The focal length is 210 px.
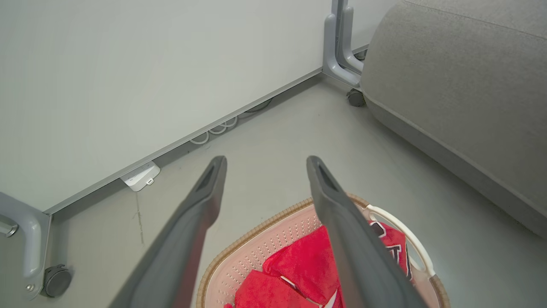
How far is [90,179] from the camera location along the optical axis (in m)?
0.517

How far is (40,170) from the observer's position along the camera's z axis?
440 mm

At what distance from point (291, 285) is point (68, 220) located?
0.644 m

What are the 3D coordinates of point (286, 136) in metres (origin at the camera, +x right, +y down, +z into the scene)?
(0.045, -0.032, 0.652)

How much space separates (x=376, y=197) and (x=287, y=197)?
0.209 meters

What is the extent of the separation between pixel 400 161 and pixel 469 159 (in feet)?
0.552

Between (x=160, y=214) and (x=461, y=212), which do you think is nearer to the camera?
(x=461, y=212)

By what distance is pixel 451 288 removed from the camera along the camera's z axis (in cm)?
35.7

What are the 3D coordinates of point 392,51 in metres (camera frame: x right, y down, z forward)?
(0.249, -0.197, 0.425)

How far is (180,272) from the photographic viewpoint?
5.9 cm

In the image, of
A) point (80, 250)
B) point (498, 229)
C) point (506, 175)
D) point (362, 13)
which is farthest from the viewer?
point (362, 13)

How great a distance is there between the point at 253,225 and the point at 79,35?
0.495 metres

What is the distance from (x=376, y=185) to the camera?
0.509 metres

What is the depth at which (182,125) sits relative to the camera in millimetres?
569

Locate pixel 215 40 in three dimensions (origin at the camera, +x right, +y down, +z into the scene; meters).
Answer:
(-0.130, -0.247, 0.485)

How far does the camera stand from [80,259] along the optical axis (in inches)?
19.15

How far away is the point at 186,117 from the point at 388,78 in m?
0.503

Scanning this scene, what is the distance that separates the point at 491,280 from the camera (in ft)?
1.153

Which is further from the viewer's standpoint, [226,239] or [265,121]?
[265,121]

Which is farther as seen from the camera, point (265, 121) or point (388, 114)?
point (265, 121)

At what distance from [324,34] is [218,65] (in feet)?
1.160

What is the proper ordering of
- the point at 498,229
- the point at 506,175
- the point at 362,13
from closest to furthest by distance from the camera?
the point at 506,175, the point at 498,229, the point at 362,13

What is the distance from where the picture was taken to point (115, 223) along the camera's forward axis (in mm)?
537
